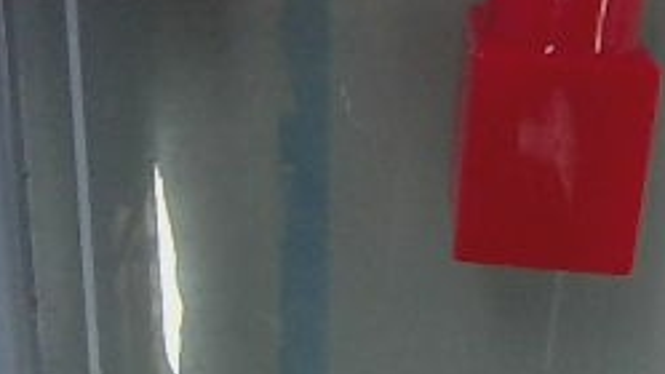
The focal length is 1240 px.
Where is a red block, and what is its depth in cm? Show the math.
Pixel: (559, 102)
Edge pixels: (467, 81), (658, 101)
Apparent span = sqrt((658 - 467)**2 + (101 - 81)**2) = 192 px
True span ~ 3.0 cm
Depth = focal length * true span / apparent span = 1240 * 3.0 / 192 = 19.4 cm
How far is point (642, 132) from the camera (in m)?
0.19
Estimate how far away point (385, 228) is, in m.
0.24
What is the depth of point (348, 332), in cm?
24.3
